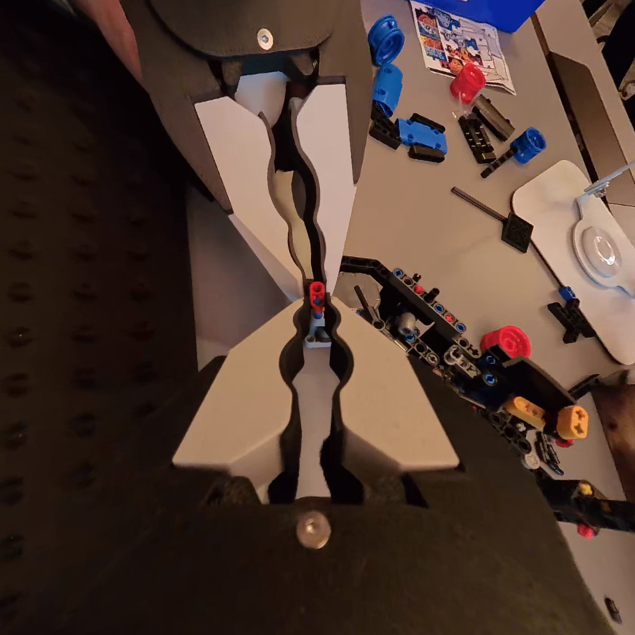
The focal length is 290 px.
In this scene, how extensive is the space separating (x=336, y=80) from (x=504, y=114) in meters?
0.353

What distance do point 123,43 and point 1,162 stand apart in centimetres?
8.6

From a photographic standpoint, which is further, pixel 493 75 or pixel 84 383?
pixel 493 75

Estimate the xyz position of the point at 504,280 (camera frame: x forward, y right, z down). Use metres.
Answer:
(0.288, 0.183, -0.035)

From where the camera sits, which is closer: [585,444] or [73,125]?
[73,125]

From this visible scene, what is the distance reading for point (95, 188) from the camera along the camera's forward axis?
6.37 inches

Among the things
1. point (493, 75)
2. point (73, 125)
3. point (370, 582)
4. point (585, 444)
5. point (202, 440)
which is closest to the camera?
point (370, 582)

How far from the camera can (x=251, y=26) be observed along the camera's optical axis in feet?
0.362

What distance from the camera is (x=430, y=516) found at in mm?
50

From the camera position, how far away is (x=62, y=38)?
7.02 inches

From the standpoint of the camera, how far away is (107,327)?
14.6 centimetres

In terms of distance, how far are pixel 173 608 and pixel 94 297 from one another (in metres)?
0.151

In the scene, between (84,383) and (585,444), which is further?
(585,444)

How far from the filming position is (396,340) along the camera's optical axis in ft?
0.534

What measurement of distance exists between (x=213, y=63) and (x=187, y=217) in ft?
0.321

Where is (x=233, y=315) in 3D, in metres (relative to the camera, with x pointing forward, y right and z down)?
(0.190, -0.055, -0.001)

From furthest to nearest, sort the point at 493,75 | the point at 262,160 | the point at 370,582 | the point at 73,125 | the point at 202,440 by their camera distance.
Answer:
the point at 493,75
the point at 73,125
the point at 262,160
the point at 202,440
the point at 370,582

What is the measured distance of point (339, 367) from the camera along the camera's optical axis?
0.108 m

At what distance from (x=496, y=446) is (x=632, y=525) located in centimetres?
9.3

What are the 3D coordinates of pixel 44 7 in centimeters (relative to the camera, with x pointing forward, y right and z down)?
(18.0, -16.2, -18.3)

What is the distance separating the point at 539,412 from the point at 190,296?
0.203 m

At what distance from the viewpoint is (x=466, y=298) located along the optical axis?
0.866 feet

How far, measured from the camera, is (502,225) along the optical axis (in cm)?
30.9
